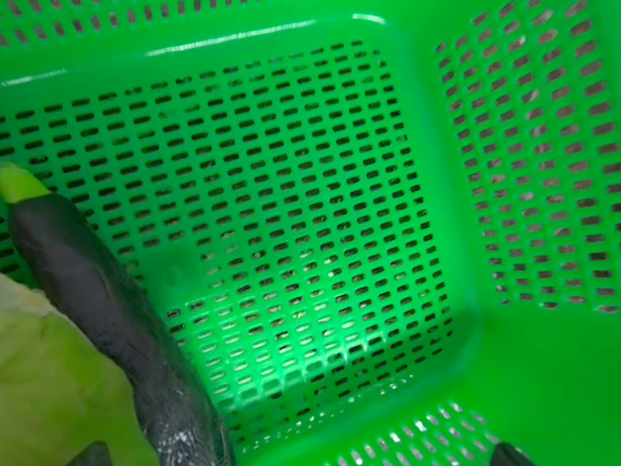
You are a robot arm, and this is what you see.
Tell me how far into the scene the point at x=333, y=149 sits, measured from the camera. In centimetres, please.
20.3 centimetres.
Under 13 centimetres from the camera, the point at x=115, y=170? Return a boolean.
False
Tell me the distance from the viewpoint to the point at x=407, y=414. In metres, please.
0.203 metres.
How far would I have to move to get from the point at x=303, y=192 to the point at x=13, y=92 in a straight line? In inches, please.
5.4 inches.
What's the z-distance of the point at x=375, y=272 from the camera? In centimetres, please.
20.9 centimetres.
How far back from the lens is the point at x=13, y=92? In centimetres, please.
16.6 centimetres.
